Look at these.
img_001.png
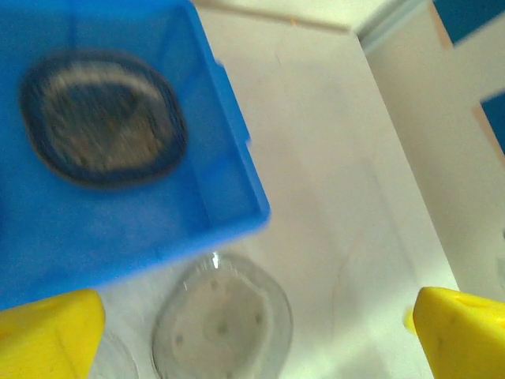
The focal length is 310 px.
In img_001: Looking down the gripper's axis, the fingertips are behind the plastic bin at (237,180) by 197 millimetres.
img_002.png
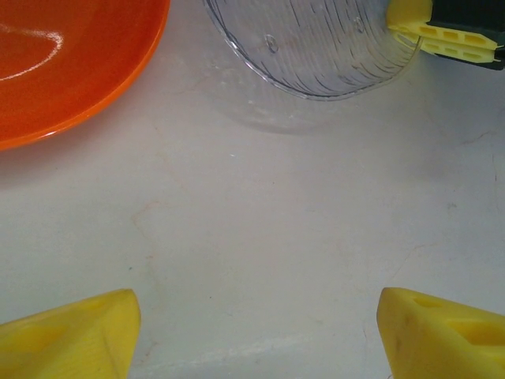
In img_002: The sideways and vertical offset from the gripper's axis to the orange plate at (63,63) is 71 millimetres left and 65 millimetres up.
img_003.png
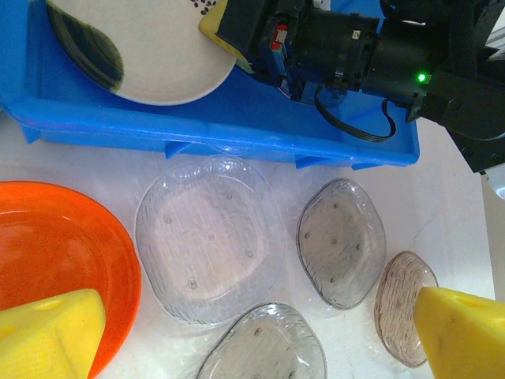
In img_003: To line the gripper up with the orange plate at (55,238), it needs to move 144 millimetres left.
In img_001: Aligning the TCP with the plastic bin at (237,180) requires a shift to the left.
